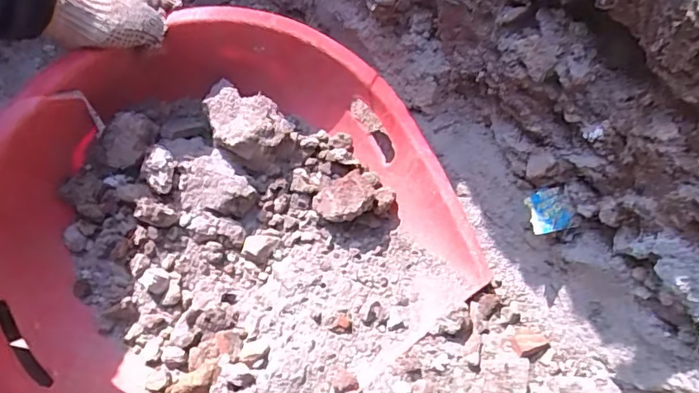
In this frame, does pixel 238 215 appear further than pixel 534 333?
Yes

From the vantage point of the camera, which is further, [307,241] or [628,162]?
[307,241]

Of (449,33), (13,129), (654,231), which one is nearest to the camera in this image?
(654,231)

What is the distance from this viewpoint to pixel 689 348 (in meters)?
0.409

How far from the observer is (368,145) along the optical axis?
0.607 meters

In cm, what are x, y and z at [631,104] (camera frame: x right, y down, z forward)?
(20.3, -6.6, 38.6)

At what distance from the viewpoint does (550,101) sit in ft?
1.449

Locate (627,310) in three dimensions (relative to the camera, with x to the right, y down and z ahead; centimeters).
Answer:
(23.2, 9.6, 44.6)

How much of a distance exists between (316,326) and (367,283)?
0.069 metres

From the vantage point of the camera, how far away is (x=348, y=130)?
2.016 feet

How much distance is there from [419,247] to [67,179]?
0.359 m

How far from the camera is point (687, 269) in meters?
0.375

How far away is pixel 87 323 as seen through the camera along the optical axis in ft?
1.678

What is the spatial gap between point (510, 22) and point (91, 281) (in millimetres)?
460

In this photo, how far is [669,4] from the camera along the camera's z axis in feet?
0.996

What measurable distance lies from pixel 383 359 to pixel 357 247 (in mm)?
121

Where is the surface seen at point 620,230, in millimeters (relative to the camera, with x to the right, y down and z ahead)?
(220, 28, 434)

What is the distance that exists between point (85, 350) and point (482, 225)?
1.327 ft

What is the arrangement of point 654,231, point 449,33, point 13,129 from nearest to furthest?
point 654,231, point 13,129, point 449,33

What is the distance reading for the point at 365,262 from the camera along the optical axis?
21.45 inches

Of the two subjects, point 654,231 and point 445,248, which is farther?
point 445,248

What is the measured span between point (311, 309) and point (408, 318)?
0.092 meters

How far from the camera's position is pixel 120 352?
0.503 m
